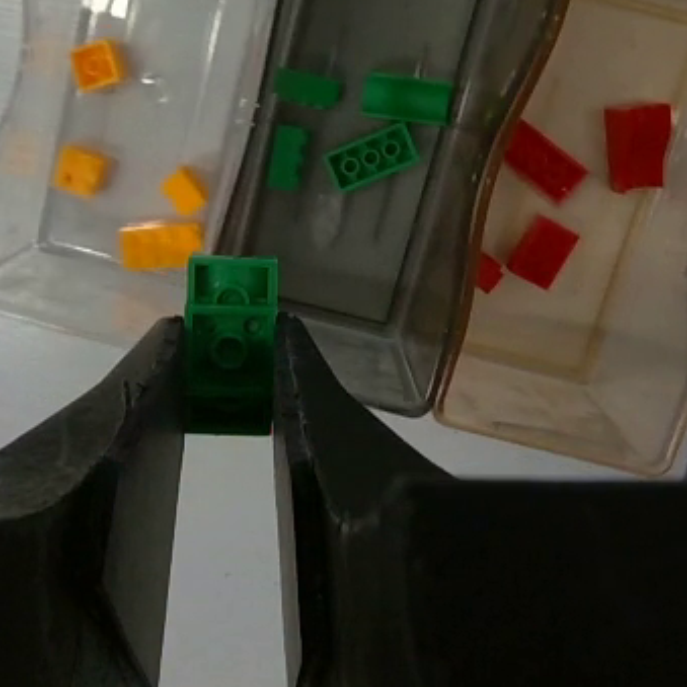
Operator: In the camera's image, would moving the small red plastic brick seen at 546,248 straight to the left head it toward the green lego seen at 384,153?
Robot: yes
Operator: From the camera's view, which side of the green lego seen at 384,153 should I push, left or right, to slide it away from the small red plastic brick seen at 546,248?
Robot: right
